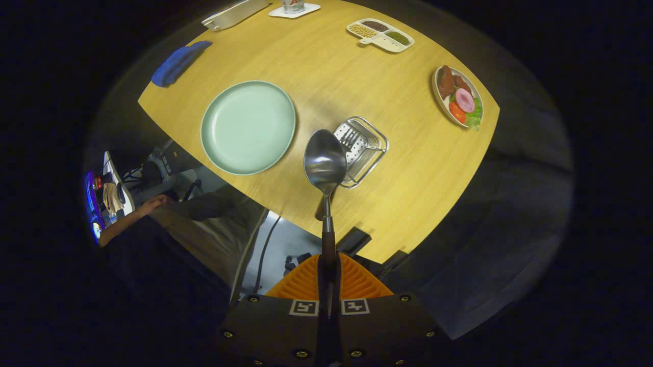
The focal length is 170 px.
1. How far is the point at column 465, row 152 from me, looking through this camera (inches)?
Estimated at 13.1 in.
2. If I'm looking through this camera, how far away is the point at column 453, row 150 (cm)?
33.0 cm from the camera.
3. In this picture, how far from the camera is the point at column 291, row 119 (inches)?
10.9 in from the camera.
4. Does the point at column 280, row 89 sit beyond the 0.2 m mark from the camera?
yes
